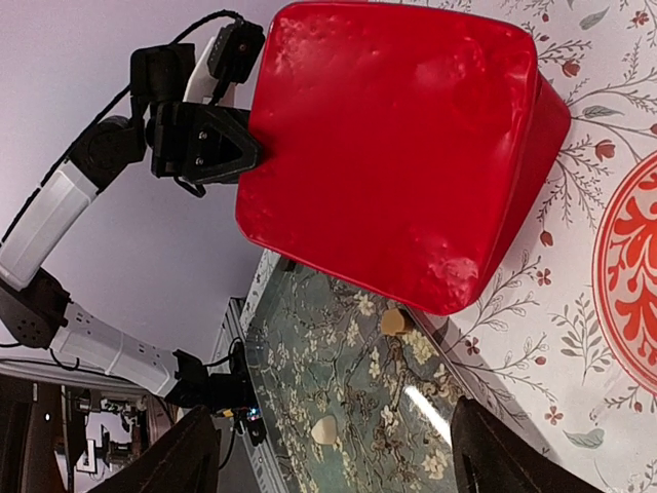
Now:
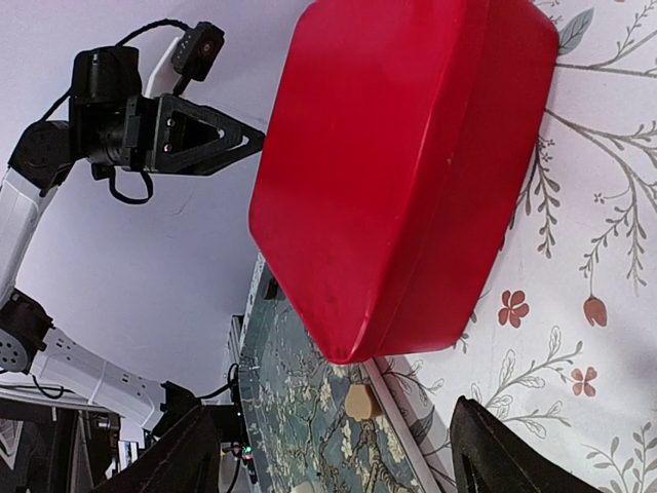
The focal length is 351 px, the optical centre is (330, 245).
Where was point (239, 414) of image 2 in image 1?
[244, 380]
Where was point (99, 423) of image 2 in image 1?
[80, 405]
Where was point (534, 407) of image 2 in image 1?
[516, 298]
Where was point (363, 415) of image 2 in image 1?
[398, 329]
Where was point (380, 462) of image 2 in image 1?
[406, 369]
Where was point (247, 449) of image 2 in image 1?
[253, 411]
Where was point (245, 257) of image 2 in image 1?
[251, 242]
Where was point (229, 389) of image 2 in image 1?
[229, 361]
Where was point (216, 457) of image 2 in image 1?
on the gripper
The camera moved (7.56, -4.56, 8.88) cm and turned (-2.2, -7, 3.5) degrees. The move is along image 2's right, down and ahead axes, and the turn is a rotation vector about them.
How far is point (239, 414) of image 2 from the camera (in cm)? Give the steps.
Match in image 1: (244, 380)
Lens distortion: too large to triangulate
Estimated depth ≈ 48.9 cm
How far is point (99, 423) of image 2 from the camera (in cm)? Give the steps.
Match in image 1: (80, 405)
Lens distortion: too large to triangulate
Estimated depth ≈ 78.4 cm
